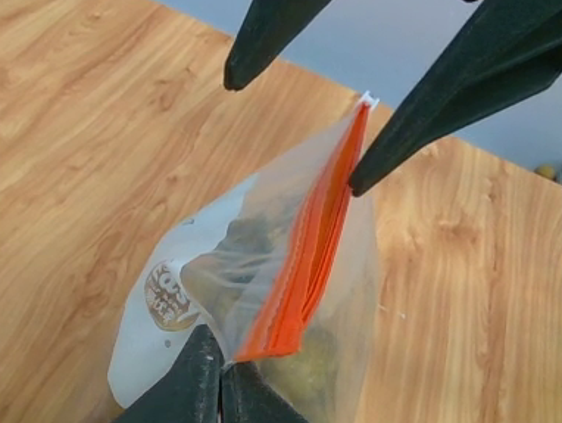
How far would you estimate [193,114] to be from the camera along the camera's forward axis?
57.3 cm

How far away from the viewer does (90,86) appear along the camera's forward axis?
55.5 centimetres

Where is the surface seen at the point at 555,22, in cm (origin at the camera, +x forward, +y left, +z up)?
(16.4, -7.2, 4.9)

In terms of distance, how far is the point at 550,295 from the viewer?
0.551 m

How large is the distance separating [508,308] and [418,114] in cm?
41.7

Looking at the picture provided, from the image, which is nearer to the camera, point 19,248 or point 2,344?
point 2,344

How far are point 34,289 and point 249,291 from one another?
29.1 centimetres

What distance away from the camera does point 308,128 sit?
2.020 feet

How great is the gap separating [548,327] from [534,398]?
8.3cm

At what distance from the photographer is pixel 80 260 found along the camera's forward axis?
0.411 metres

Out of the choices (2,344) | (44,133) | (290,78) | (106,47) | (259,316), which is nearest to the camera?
(259,316)

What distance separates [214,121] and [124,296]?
23.3 cm

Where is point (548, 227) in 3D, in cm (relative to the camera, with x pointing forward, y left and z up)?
(62.4, -27.5, -1.8)

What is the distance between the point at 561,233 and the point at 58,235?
50.1 cm

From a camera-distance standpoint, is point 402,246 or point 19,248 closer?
point 19,248

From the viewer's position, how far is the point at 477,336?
48.4 cm

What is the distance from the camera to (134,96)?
56.5 cm

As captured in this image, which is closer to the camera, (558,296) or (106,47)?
(558,296)

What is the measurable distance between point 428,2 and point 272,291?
61.8 cm

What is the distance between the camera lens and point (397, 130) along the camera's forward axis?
0.155m

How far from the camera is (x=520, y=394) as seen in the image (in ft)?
1.496

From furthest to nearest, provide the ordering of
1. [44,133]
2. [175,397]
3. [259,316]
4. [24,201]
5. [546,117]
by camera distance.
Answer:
[546,117]
[44,133]
[24,201]
[259,316]
[175,397]

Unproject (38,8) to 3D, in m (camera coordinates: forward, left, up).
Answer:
(0.621, 0.263, 0.220)
